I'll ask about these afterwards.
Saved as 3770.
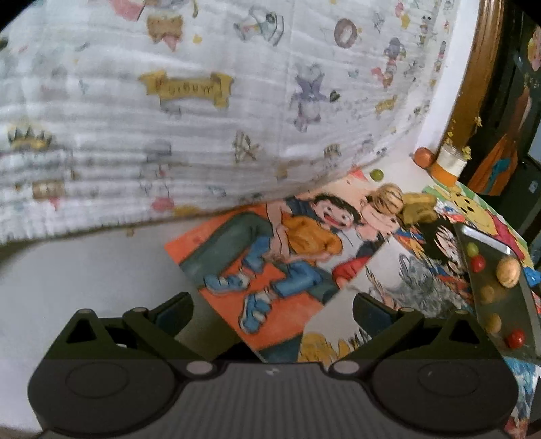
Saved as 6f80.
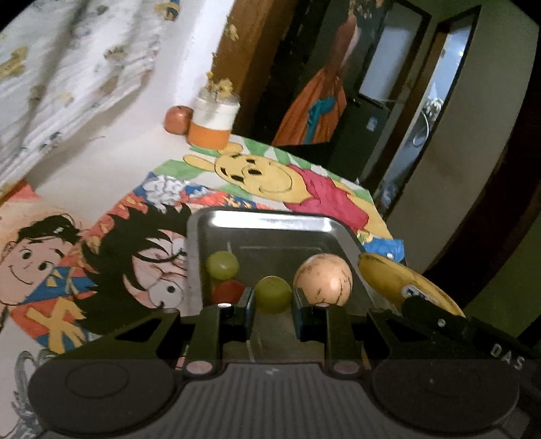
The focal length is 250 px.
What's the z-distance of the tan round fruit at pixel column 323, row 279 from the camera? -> It's about 20.1 centimeters away.
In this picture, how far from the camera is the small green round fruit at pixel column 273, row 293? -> Looks like 14.4 centimeters.
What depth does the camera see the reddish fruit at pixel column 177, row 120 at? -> 43.4 centimeters or so.
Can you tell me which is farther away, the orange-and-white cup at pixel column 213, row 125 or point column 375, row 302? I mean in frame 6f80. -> The orange-and-white cup at pixel column 213, row 125, by depth.
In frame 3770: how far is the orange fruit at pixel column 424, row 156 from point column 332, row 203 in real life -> The distance is about 44.9 centimeters.
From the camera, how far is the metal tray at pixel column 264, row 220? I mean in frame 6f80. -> Around 29.9 centimeters.
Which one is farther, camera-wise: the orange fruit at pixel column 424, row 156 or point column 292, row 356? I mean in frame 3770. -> Probably the orange fruit at pixel column 424, row 156.
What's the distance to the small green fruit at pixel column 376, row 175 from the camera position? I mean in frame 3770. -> Maybe 46.7 centimeters.
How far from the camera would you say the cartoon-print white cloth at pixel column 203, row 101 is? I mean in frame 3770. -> The depth is 16.6 centimeters.
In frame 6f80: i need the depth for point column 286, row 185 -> 42.0 centimeters, roughly.
